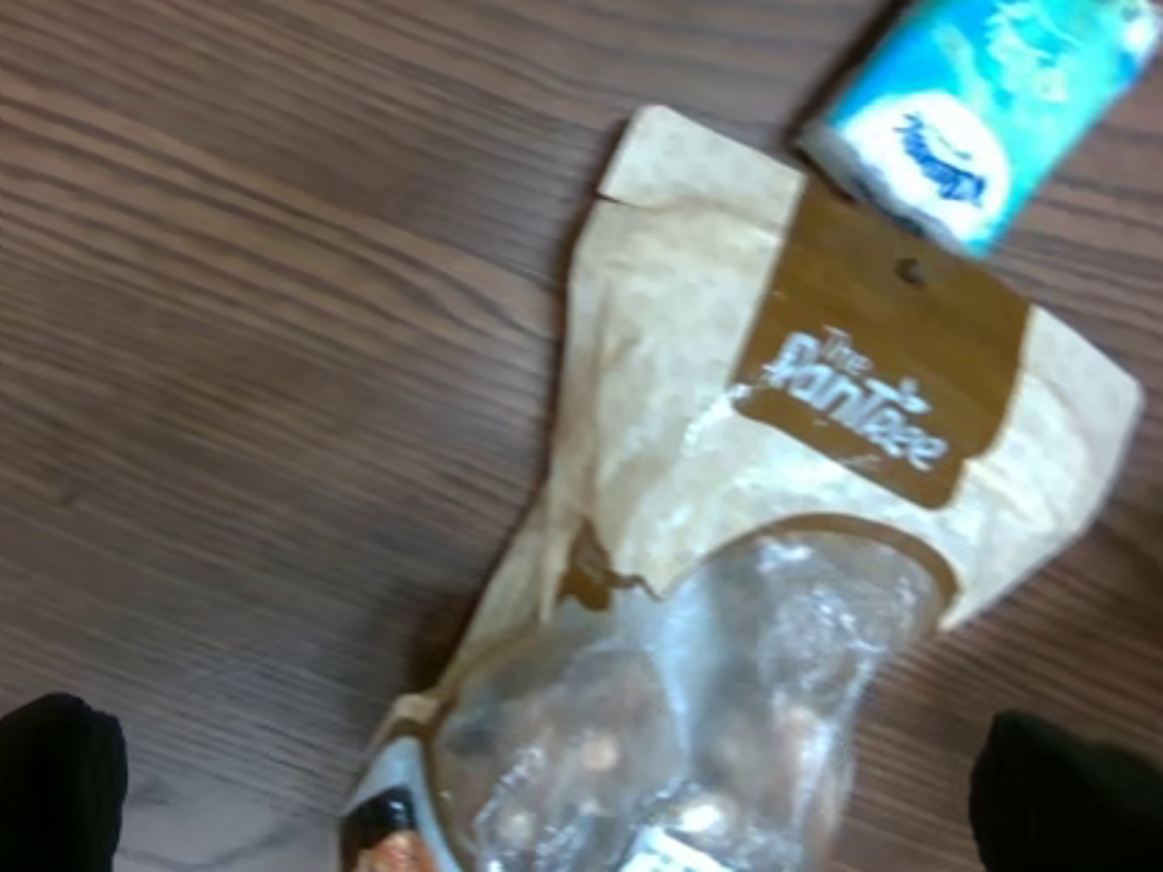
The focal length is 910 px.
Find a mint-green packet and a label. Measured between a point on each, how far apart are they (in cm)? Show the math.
Mint-green packet: at (1025, 37), depth ≈ 21.0 cm
Label: at (884, 345), depth ≈ 20.7 cm
Difference across the image ≈ 8.1 cm
Depth difference = 21.0 − 20.7 = 0.3 cm
Straight-line distance = √(difference across the image² + depth difference²) = √(8.1² + 0.3²) = 8.1 cm
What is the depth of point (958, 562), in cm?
21.7
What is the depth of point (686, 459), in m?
0.202
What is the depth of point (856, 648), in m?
0.211
